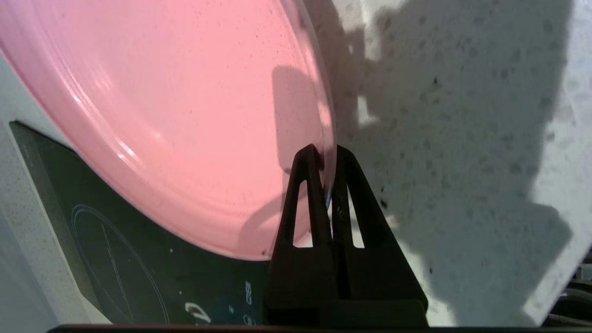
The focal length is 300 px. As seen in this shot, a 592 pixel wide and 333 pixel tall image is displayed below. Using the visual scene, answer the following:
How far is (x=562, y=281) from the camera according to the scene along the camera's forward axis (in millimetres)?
106

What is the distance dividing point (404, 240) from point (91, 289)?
55.1 centimetres

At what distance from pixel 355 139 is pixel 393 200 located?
0.03 meters

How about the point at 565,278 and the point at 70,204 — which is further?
the point at 70,204

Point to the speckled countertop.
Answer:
(462, 138)

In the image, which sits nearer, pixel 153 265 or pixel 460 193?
pixel 460 193

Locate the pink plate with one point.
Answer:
[175,116]

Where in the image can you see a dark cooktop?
[115, 258]

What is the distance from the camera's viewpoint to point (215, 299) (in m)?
0.25

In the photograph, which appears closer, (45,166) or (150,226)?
(150,226)

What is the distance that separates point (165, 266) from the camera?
11.29 inches

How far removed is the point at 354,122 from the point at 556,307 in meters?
0.10

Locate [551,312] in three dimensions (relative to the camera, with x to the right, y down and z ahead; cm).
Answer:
(9.7, 5.4, 11.3)

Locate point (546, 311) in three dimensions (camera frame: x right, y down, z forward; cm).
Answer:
(9.6, 5.4, 11.3)

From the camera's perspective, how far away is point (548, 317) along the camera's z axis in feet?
0.38

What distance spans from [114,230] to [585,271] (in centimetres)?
37.7

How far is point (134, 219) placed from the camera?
0.29m

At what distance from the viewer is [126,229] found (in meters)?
0.31

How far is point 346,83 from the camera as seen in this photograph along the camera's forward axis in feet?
0.41

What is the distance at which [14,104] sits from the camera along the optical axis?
36.7cm
